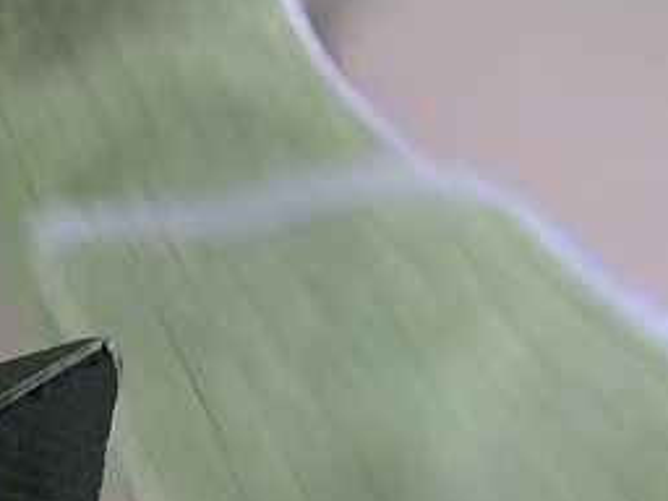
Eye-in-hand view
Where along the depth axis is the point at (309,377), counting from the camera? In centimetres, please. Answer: approx. 23.3 centimetres
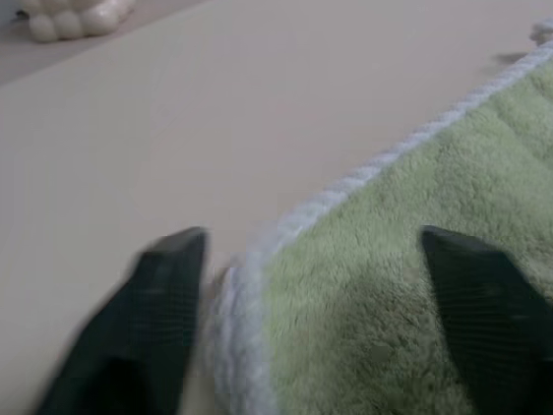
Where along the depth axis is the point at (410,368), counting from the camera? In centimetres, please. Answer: approx. 8.9 centimetres
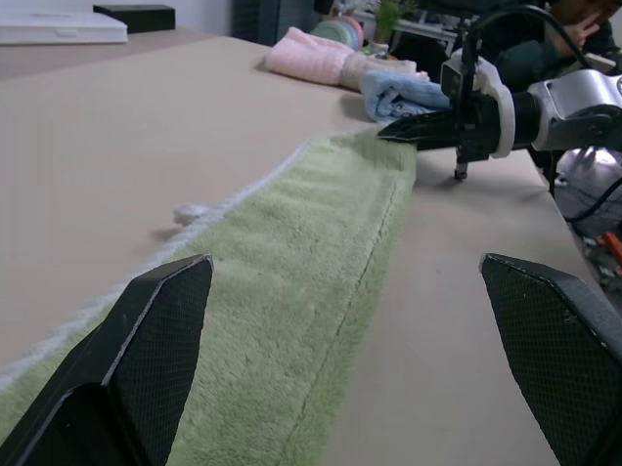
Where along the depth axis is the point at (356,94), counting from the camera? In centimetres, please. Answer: approx. 60.7 centimetres
